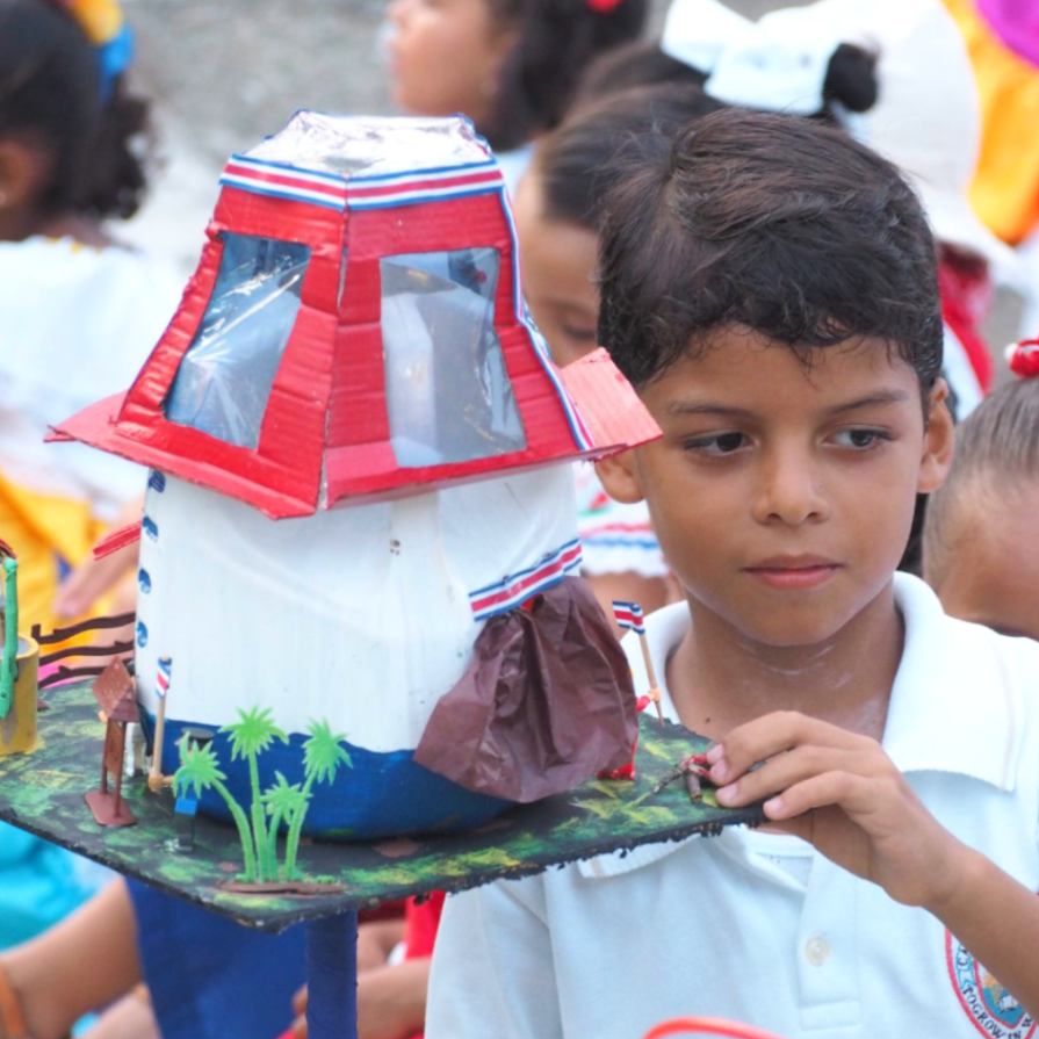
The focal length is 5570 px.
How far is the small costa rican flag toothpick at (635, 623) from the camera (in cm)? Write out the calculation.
Edge pixels: (613, 600), (664, 717)
Physical size ≈ 5.2 cm
Apparent size = sqrt((664 - 613)^2 + (717 - 600)^2) = 128 px
Distance = focal length * physical size / apparent size = 5570 * 5.2 / 128 = 226.3 cm
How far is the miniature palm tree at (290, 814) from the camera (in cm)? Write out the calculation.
Edge pixels: (297, 784), (280, 880)
Physical size ≈ 3.8 cm
Apparent size = sqrt((297 - 280)^2 + (880 - 784)^2) = 97 px
Distance = focal length * physical size / apparent size = 5570 * 3.8 / 97 = 218.2 cm
